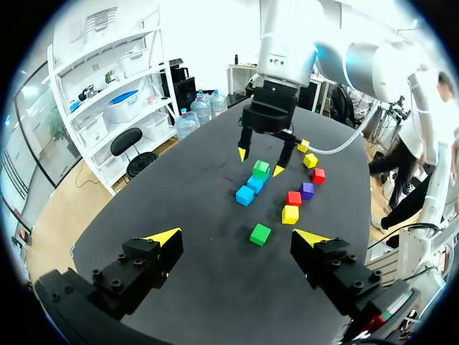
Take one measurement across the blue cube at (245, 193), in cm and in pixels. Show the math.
Real size ≈ 3.9 cm
Endpoints: (240, 203), (248, 188)
Apparent size = √((248 − 240)² + (203 − 188)²) = 17 px
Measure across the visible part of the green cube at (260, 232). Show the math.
Real size ≈ 3.7 cm
Endpoints: (255, 243), (264, 226)
Apparent size = √((264 − 255)² + (243 − 226)²) = 19 px
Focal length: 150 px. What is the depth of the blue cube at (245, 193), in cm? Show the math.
Distance = focal length × real size / apparent size = 150 × 3.9 / 17 = 34.4 cm
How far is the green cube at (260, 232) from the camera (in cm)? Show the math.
Distance = focal length × real size / apparent size = 150 × 3.7 / 19 = 29.2 cm
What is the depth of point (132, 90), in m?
1.292
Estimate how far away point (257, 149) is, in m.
0.480
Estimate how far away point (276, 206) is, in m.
0.342
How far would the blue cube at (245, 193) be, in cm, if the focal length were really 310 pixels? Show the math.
Distance = focal length × real size / apparent size = 310 × 3.9 / 17 = 71.1 cm
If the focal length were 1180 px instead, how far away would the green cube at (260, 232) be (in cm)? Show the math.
Distance = focal length × real size / apparent size = 1180 × 3.7 / 19 = 229.8 cm
